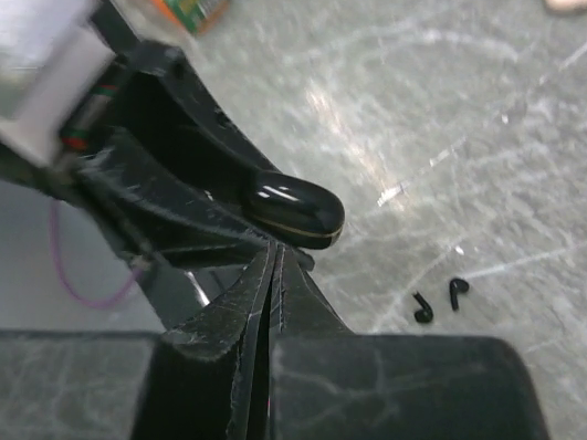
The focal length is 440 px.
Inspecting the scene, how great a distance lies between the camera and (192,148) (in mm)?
219

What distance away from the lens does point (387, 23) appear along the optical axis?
0.480 metres

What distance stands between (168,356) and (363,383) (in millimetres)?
18

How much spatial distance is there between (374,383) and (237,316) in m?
0.059

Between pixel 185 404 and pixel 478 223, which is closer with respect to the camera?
pixel 185 404

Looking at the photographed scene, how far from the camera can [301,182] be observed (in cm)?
20.8

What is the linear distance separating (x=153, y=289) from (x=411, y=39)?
395 millimetres

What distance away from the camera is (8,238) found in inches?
20.71

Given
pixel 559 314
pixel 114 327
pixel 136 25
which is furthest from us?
pixel 136 25

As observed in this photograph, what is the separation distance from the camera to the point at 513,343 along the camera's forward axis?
15.84 inches

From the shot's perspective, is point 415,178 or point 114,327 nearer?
point 415,178

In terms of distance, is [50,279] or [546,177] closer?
[546,177]

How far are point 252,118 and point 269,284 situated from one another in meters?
0.403

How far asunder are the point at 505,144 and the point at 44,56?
42.2 cm

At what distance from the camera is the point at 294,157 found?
475mm

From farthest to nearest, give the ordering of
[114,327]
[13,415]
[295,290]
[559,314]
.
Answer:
[114,327], [559,314], [295,290], [13,415]

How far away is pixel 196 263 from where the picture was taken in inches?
9.42

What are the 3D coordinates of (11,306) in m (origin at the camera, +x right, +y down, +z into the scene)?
(-0.331, 0.102, 0.508)

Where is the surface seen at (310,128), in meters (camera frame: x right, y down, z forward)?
(0.018, -0.101, 0.477)

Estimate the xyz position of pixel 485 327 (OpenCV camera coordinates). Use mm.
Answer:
(180, 101, 409)

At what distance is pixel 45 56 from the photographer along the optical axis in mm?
127

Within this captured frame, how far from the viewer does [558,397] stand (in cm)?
38.6

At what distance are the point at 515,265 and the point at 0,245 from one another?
580mm
